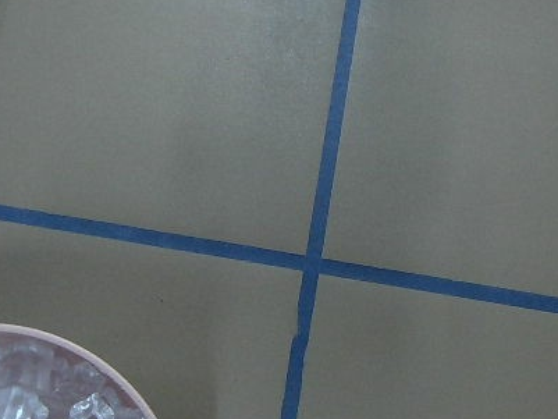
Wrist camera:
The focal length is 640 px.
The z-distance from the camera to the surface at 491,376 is 16.0 inches.
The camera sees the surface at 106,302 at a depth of 15.8 inches.
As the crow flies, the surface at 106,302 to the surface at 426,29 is 10.9 inches.
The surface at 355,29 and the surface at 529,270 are 7.6 inches apart.
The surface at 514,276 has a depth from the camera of 16.4 inches.
